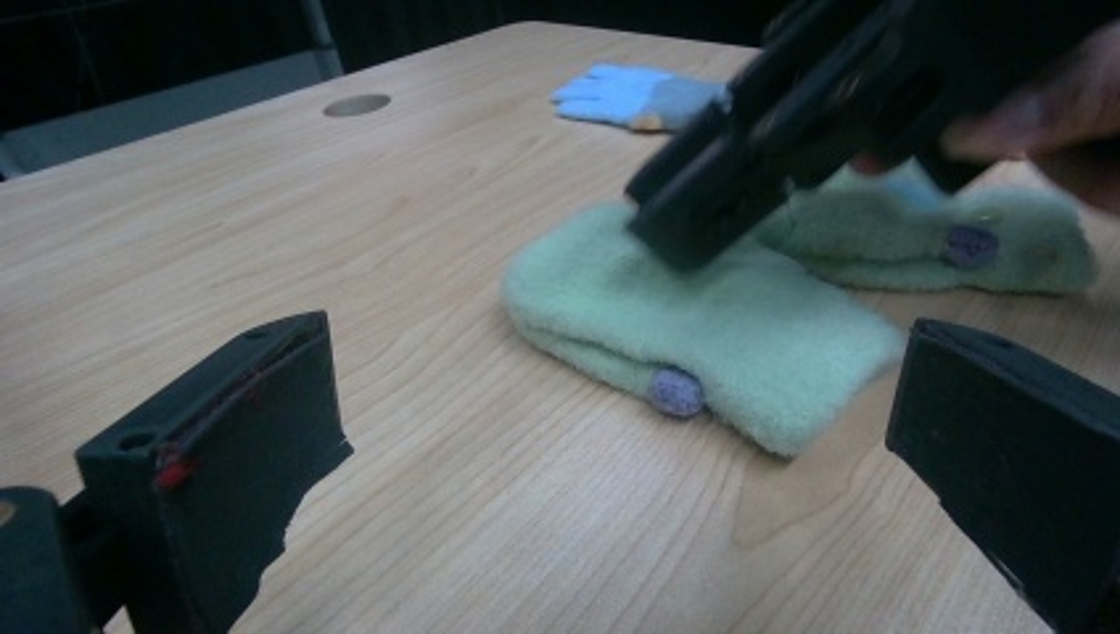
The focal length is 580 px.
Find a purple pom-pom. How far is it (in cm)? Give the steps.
Pixel: (674, 387)
Edges: (651, 384), (703, 402)
Span in the image = sqrt((703 - 651)**2 + (402 - 384)**2) = 55 px
Physical span ~ 1.5 cm
Depth = focal length * physical span / span in the image = 580 * 1.5 / 55 = 15.8 cm
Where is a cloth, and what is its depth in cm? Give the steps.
Pixel: (743, 323)
Edges: (536, 242), (850, 393)
Span in the image = sqrt((850 - 536)**2 + (393 - 242)**2) = 348 px
Physical span ~ 10.6 cm
Depth = focal length * physical span / span in the image = 580 * 10.6 / 348 = 17.7 cm
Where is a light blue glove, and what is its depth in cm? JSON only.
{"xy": [648, 99], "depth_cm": 34.3}
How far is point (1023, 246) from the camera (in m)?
0.191
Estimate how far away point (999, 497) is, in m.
0.070
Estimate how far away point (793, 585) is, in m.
0.126
